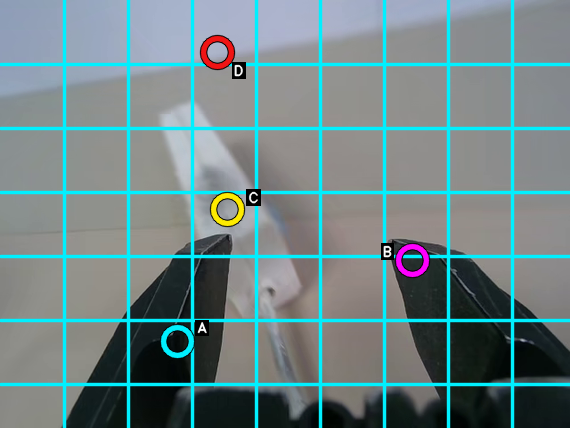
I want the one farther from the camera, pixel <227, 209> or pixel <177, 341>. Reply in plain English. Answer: When pixel <227, 209> and pixel <177, 341> are compared by camera distance, the farther is pixel <227, 209>.
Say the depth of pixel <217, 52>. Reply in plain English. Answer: From the viewpoint of this photo, pixel <217, 52> is 43.2 cm away.
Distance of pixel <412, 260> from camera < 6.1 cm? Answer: no
